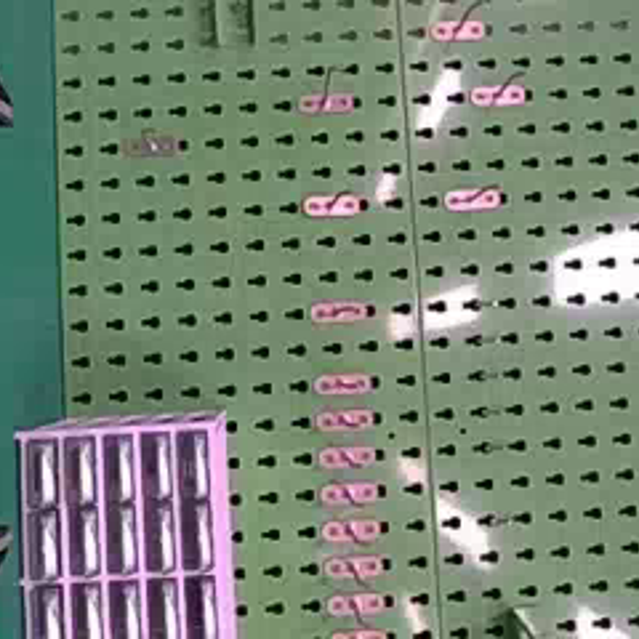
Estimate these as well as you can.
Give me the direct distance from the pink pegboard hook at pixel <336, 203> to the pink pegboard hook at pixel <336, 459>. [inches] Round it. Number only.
14
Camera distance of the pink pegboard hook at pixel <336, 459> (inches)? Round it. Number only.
31
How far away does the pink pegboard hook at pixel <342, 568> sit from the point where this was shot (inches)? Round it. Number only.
31
